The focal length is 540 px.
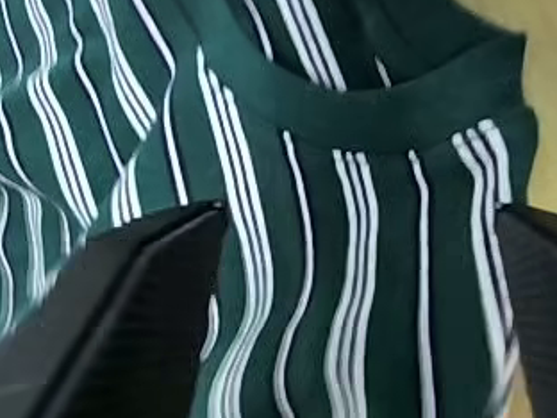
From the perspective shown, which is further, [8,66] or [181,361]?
[8,66]

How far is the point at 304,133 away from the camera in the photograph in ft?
0.506

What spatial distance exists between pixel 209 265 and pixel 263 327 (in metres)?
0.068

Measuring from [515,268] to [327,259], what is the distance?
0.068 metres

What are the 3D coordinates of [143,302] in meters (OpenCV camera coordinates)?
(-0.017, 0.012, 0.071)

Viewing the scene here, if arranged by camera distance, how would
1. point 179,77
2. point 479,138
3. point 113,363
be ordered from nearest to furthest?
point 113,363 → point 479,138 → point 179,77

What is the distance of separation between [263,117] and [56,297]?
10.2 cm

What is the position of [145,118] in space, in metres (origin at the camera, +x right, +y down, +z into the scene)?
(-0.045, -0.031, 0.190)

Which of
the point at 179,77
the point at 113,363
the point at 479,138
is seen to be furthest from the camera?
the point at 179,77

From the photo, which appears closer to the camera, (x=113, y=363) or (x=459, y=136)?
(x=113, y=363)

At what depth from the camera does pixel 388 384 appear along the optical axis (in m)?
0.143

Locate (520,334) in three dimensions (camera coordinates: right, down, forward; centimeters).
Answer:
(4.1, 2.1, 9.0)

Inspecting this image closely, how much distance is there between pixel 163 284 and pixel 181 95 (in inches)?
4.38

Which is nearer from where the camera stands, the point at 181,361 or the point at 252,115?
the point at 181,361

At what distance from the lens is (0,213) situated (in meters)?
0.219

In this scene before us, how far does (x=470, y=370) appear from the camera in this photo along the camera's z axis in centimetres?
13.4

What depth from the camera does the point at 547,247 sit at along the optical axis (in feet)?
0.239

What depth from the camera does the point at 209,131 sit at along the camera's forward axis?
16.9cm

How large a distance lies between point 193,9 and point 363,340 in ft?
0.381

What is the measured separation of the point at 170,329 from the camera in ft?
0.259

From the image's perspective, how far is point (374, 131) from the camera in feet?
0.479

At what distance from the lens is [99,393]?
63 millimetres
